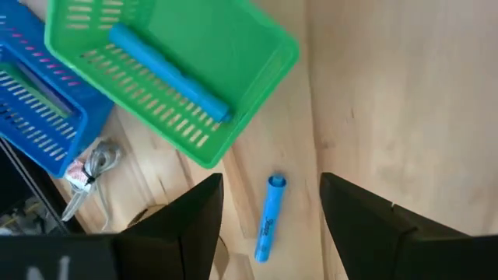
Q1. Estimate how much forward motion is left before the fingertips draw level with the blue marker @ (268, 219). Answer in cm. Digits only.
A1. 11.7

